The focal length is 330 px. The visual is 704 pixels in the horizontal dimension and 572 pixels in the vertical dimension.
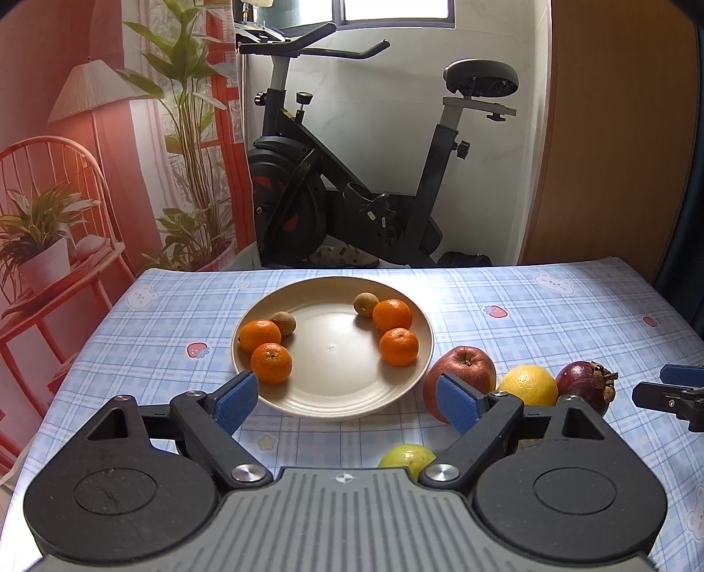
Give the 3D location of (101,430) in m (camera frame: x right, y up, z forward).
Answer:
(-0.070, -0.038, 0.068)

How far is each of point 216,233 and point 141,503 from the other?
1.039m

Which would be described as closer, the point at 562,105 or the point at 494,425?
the point at 494,425

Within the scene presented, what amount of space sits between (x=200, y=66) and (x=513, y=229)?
1.177 metres

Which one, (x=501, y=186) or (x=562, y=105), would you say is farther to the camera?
(x=501, y=186)

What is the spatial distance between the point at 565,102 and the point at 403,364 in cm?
51.1

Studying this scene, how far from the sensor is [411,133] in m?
1.108

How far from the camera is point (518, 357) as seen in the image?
309mm

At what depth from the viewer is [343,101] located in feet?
3.723

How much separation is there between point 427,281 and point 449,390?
322 mm

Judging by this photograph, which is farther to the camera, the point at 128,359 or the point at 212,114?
the point at 212,114

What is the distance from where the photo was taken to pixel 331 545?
0.041m

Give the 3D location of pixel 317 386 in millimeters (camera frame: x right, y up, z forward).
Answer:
(-25, -82, 291)

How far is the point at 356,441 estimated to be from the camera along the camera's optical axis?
0.248 metres

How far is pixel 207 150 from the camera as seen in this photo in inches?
33.44

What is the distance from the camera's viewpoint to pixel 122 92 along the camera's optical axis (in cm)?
53.5

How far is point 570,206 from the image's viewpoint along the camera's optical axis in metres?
0.485

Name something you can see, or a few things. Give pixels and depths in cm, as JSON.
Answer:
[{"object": "plate", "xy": [414, 374], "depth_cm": 28.6}]
